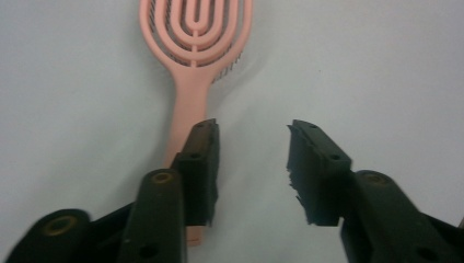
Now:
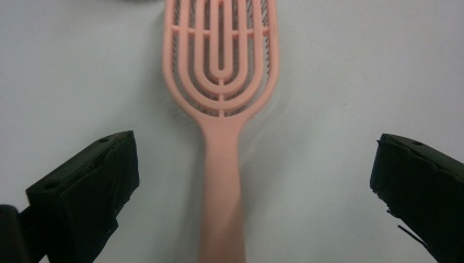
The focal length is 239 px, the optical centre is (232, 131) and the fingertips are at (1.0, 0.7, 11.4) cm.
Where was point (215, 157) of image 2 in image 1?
[183, 102]
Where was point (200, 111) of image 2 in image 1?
[173, 60]
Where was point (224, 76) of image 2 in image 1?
[199, 28]
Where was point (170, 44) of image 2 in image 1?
out of view
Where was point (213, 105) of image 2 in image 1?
[186, 55]
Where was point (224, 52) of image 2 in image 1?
[201, 4]
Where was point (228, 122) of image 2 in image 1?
[198, 72]
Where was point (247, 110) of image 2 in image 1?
[218, 61]
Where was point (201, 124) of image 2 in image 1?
[173, 72]
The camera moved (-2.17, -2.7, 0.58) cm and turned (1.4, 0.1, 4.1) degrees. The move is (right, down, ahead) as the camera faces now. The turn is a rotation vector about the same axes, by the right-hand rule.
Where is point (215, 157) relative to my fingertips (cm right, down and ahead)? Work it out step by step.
Same point in image 1: (183, 102)
Lens distortion: small
Without the rotation = (183, 102) rotated by (-1.4, -0.1, -4.1) degrees = (181, 111)
Shift in y = 111 - 157 = -46 px
Pixels from centre = 111 - 131 = -20 px
Depth = (focal length * move down - pixels from centre * move ahead) / shift = (239 * (-2.7) - (-20) * 0.58) / (-46) = (-645.3 - (-11.6)) / (-46) = -633.7 / (-46) = 13.8 cm
Right of the camera = (x - centre x) * depth / focal length = (215 - 232) * 13.8 / 239 = -1.0 cm
Down from the camera = (y - centre y) * depth / focal length = (157 - 131) * 13.8 / 239 = 1.5 cm
Offset = (right, down, depth) - fingertips = (-1.0, 1.5, 13.8) - (1.0, 0.7, 11.4) = (-2.0, 0.8, 2.4) cm
Would closing now pinch that exact spot? no
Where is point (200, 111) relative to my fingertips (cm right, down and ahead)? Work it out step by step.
Same point in image 1: (173, 60)
Lens distortion: small
Without the rotation = (173, 60) rotated by (-1.4, -0.1, -4.1) degrees = (168, 71)
Shift in y = 71 - 111 = -40 px
Pixels from centre = 71 - 131 = -60 px
Depth = (focal length * move down - pixels from centre * move ahead) / shift = (239 * (-2.7) - (-60) * 0.58) / (-40) = (-645.3 - (-34.8)) / (-40) = -610.5 / (-40) = 15.3 cm
Right of the camera = (x - centre x) * depth / focal length = (200 - 232) * 15.3 / 239 = -2.0 cm
Down from the camera = (y - centre y) * depth / focal length = (111 - 131) * 15.3 / 239 = -1.3 cm
Offset = (right, down, depth) - fingertips = (-2.0, -1.3, 15.3) - (1.0, 0.7, 11.4) = (-3.0, -2.0, 3.9) cm
Would closing now pinch that exact spot? no
